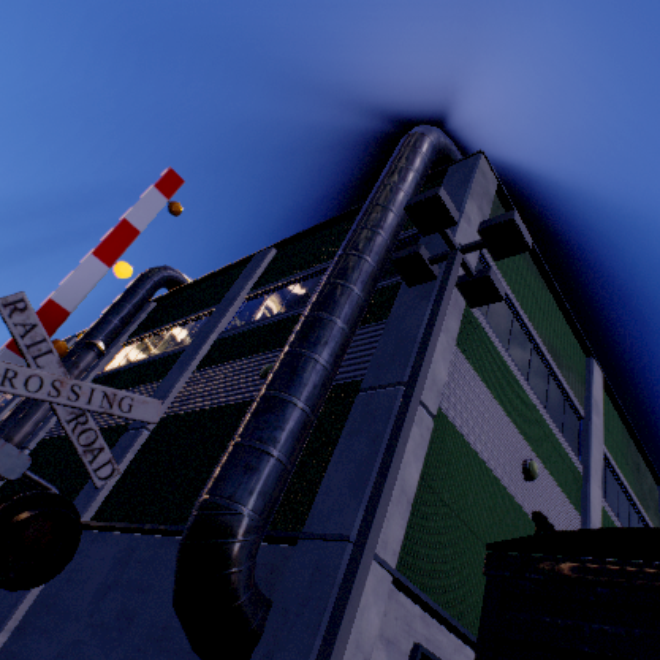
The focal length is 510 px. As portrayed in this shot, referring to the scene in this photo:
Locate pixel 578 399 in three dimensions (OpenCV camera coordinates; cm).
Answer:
(743, 207, 1461)

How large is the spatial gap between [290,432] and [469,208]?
22.3ft

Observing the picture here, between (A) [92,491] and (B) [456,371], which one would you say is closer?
(B) [456,371]

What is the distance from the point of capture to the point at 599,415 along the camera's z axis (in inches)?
594

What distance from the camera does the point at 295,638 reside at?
5.96 metres

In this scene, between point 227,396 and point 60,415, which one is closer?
point 60,415

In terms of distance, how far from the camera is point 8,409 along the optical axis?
25.5 m

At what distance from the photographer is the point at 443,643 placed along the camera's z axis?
7.65m

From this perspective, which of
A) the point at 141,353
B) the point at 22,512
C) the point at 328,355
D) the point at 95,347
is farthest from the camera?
the point at 141,353

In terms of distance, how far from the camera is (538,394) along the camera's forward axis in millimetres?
12737

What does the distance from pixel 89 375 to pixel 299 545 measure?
16.2 metres

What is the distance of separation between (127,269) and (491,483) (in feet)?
24.8

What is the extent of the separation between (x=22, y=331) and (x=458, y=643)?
7.46 meters

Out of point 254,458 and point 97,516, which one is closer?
point 254,458

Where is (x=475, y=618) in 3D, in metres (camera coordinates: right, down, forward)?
(2.43, 4.76, 8.39)

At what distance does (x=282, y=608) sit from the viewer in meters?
6.38

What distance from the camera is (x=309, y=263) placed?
1493cm

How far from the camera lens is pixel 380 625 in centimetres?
677

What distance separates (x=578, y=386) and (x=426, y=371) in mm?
10101

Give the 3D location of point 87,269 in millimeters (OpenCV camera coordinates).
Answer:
(-2515, -639, 5527)

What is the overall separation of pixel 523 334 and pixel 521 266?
6.43 feet

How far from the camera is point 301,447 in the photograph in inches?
291

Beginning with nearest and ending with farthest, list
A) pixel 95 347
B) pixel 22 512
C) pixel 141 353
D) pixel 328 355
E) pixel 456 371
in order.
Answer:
pixel 22 512, pixel 95 347, pixel 328 355, pixel 456 371, pixel 141 353
